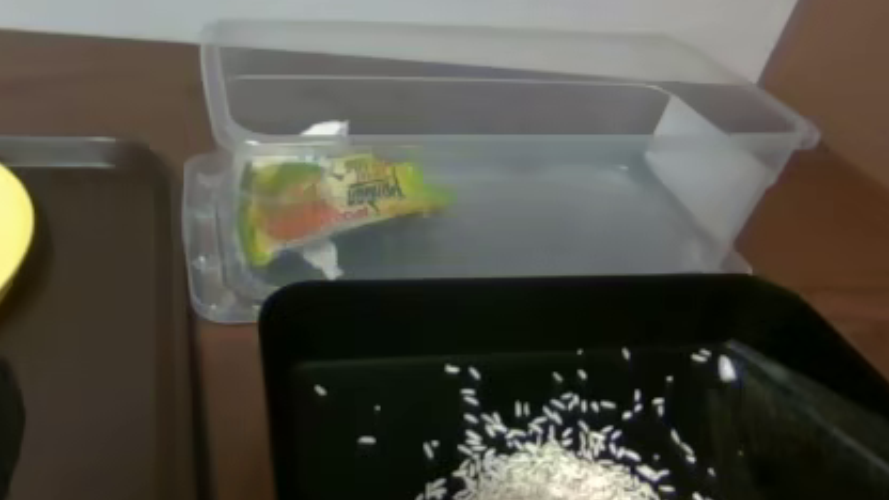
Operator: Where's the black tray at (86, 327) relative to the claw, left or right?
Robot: Left
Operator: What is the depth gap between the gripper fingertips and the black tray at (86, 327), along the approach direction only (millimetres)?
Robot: Approximately 178 mm
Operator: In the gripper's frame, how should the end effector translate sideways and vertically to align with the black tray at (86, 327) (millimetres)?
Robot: Left: 119 mm / down: 129 mm
